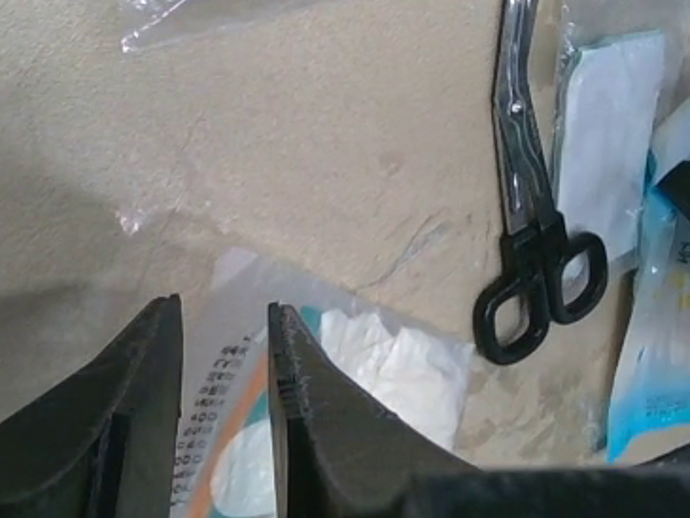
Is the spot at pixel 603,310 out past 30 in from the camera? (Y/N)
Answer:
N.
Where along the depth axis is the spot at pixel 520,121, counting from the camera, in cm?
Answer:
24.5 cm or so.
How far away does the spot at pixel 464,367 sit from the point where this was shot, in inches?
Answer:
Close to 9.9 in.
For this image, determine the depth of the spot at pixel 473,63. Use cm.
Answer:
Close to 22.6 cm.
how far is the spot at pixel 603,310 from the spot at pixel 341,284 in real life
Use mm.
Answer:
Close to 156 mm.
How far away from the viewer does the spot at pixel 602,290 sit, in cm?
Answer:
29.6 cm, roughly.
